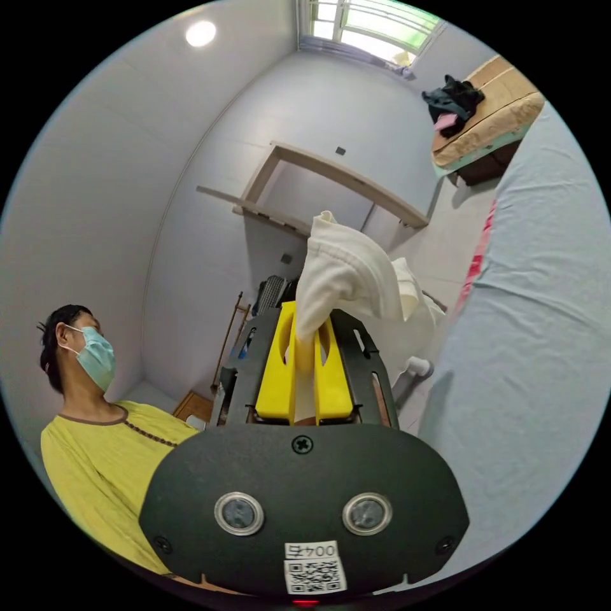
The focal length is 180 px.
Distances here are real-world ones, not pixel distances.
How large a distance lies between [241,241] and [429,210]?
2.821 metres

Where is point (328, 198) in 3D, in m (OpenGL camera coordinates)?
(0.344, 1.764, -2.459)

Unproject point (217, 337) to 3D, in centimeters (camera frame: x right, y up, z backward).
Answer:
(-145.1, -43.0, -268.6)

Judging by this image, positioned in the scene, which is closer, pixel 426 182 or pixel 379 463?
pixel 379 463

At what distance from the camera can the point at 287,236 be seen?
7.593 feet

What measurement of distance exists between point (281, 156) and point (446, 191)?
2.490 meters

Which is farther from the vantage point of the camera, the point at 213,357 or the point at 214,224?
the point at 213,357

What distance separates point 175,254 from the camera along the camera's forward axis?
228.2cm

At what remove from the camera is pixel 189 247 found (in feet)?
7.464

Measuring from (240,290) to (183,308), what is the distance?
1075mm

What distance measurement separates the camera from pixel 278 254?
2380 mm

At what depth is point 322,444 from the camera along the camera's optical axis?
46mm

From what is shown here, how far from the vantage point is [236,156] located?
1945 mm

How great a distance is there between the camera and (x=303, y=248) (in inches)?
91.60

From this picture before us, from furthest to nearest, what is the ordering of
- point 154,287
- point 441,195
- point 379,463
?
1. point 154,287
2. point 441,195
3. point 379,463

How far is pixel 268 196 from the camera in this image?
2.401 m

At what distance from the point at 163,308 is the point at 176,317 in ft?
0.992

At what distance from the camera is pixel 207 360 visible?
110.06 inches

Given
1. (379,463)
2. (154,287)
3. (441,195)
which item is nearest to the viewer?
(379,463)

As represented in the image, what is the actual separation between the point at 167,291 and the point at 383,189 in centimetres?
367.4

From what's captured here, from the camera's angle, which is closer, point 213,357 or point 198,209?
point 198,209

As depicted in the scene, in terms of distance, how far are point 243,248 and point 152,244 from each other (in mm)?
1634

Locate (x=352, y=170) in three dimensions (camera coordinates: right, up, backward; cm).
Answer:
(62.6, 193.2, -195.6)
